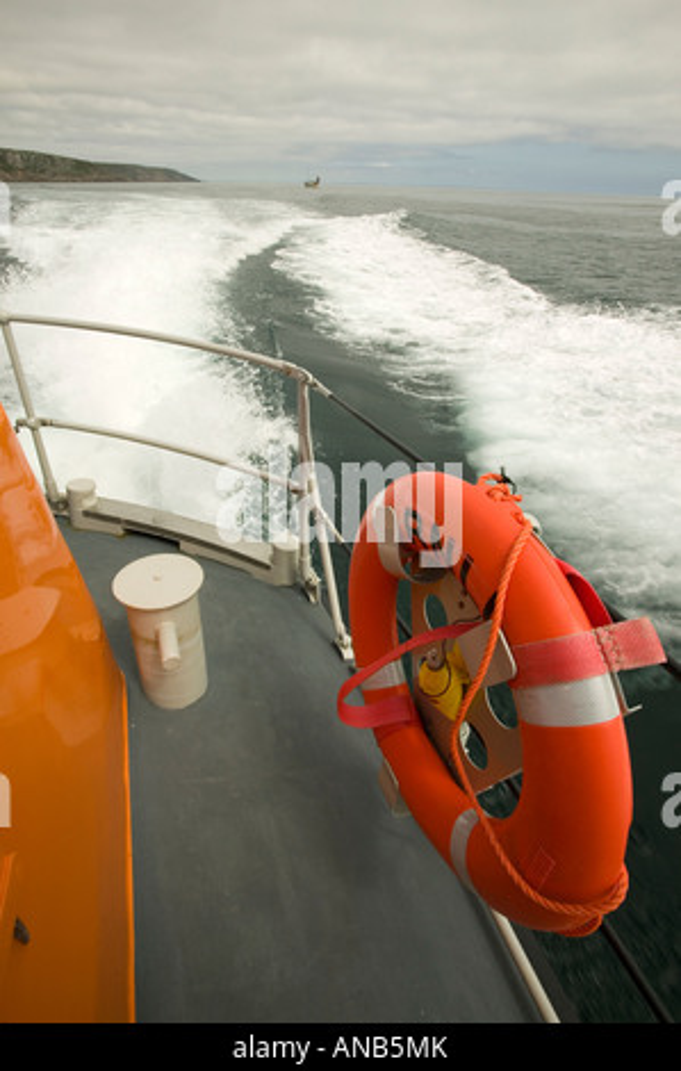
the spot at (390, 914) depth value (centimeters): 130
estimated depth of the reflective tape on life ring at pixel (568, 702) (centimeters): 99
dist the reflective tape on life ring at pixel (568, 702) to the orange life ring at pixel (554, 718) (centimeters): 3
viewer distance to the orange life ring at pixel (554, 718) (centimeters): 100
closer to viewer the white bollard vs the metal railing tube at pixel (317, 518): white bollard
